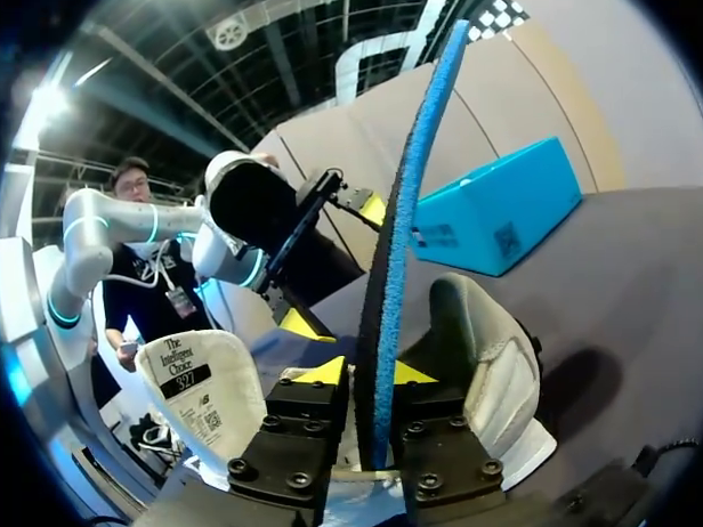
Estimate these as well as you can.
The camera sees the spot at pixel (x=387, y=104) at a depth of 1.60 m.
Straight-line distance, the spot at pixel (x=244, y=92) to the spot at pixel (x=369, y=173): 4.09 m.
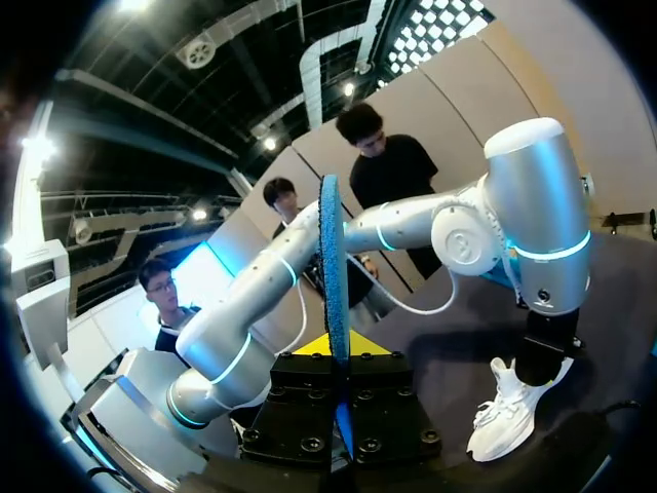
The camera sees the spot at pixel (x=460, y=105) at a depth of 1.42 m.
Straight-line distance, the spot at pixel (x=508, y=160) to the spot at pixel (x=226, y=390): 0.45 m.
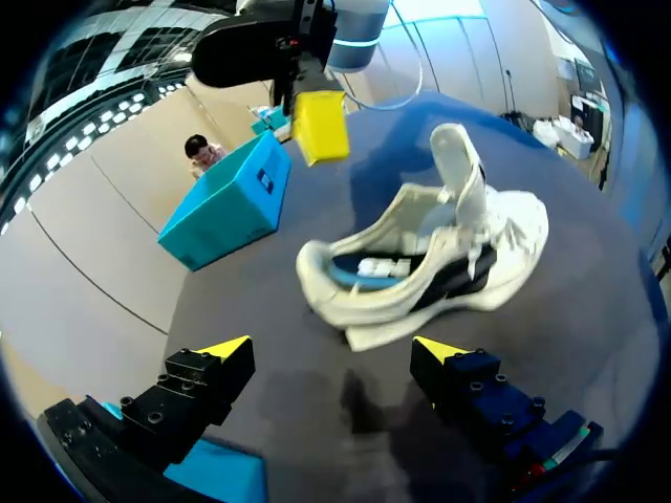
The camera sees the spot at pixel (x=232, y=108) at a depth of 1.92 m.
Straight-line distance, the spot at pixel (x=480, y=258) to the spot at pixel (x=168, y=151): 2.76 m.
